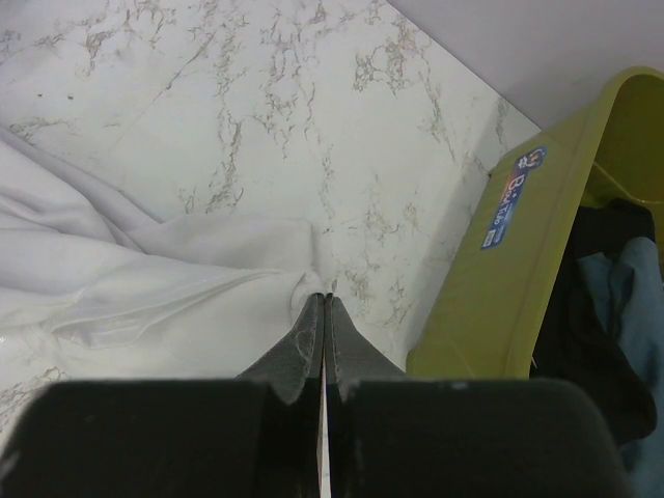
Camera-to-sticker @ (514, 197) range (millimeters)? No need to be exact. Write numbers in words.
three hundred eighty-five millimetres
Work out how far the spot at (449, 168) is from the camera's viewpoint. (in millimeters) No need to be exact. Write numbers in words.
four hundred seventy-nine millimetres
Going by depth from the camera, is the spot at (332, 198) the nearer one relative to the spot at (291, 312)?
no
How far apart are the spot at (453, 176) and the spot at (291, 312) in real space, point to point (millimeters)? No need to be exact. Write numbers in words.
two hundred seventy-five millimetres
